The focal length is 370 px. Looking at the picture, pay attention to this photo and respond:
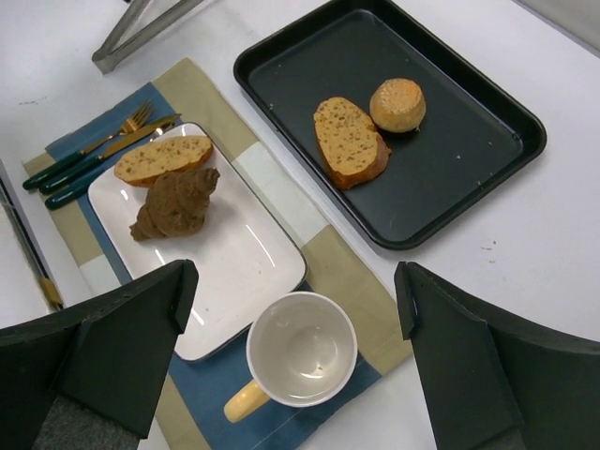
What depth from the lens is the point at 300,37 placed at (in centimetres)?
50.9

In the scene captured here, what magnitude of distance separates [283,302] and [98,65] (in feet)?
1.521

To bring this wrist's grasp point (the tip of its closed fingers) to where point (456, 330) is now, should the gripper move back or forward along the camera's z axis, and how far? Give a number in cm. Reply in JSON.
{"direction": "back", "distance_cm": 5.8}

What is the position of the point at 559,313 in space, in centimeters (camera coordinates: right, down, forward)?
(24.1, 8.8, 34.9)

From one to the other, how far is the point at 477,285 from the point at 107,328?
1.156 feet

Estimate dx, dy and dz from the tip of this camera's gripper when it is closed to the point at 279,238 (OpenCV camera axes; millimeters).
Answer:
(-24, -2, 232)

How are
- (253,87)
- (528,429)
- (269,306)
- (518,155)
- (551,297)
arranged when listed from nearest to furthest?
(528,429) → (269,306) → (551,297) → (518,155) → (253,87)

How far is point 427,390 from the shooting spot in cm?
11.7

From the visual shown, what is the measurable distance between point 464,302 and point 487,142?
38.6 cm

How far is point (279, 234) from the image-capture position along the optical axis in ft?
1.253

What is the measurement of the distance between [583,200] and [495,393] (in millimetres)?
414

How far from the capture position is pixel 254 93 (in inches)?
19.02

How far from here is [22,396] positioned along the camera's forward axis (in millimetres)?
68

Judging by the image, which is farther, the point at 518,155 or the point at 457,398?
the point at 518,155

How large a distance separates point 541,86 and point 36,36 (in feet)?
2.404

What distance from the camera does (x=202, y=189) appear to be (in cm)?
36.2

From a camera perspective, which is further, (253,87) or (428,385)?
(253,87)

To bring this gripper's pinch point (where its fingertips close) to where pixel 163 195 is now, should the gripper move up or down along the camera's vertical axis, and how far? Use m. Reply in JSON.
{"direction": "up", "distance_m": 0.046}

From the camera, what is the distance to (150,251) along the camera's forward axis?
1.307 ft

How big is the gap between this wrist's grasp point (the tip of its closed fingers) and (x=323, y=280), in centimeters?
23.0

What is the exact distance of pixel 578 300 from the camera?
352mm

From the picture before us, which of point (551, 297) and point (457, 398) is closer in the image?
point (457, 398)

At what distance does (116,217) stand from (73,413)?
0.373 m

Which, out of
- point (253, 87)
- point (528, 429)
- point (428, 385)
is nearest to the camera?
point (528, 429)

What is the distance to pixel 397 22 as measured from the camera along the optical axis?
0.497 metres

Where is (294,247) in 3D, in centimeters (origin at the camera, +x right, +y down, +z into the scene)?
(-1.4, 2.5, 37.3)

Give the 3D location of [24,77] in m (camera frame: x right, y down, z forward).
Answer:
(-0.417, -0.213, 0.535)
